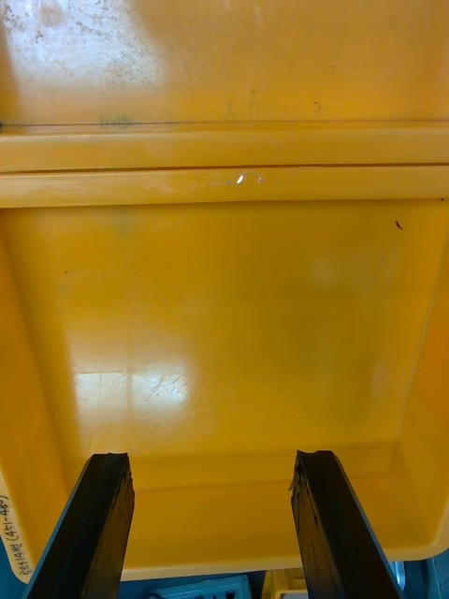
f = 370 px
<question>From where this photo was taken, how far away is point column 181, row 118 (millimeters)? Answer in JSON.</question>
<answer>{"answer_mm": 215}</answer>
<question>From where this photo was taken, how far away is point column 313, row 378 (millimeters)? Answer in JSON.</question>
<answer>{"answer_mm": 296}</answer>
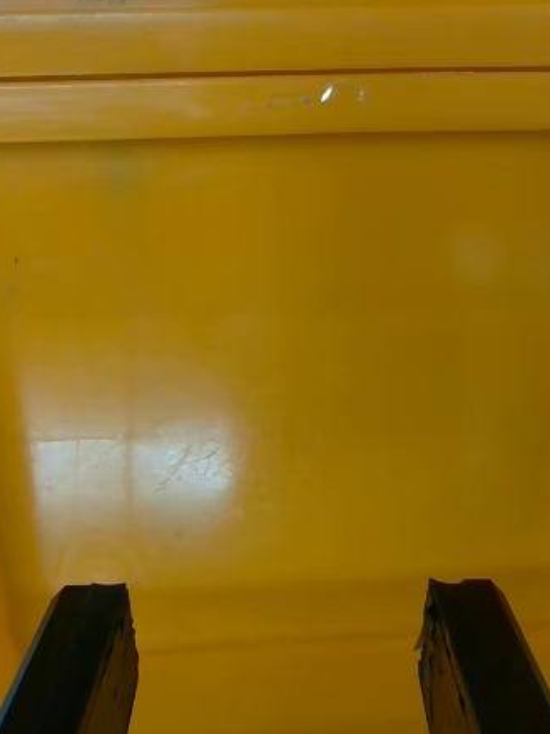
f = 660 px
<question>From where this photo was taken, how far away is point column 388, row 492 (millimeters)? Answer in JSON.</question>
<answer>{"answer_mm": 312}</answer>
<question>From where this photo was taken, how far away is point column 373, row 721 (millimeters)? Answer in JSON.</question>
<answer>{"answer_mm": 333}</answer>
